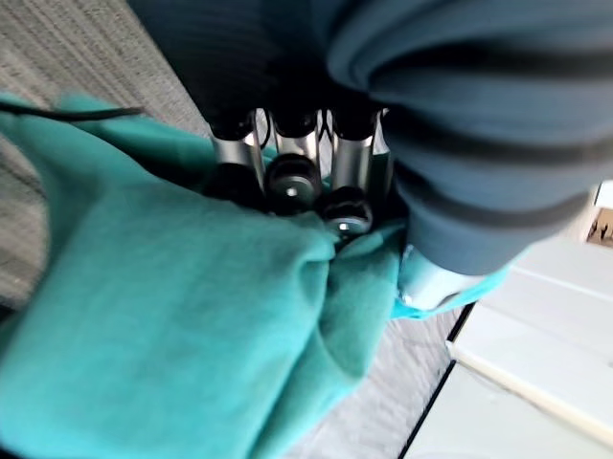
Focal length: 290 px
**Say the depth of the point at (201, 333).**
7.5 cm

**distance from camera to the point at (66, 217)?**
8.1 cm

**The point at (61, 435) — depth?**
6.6 cm

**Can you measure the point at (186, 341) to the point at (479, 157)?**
7.9 cm

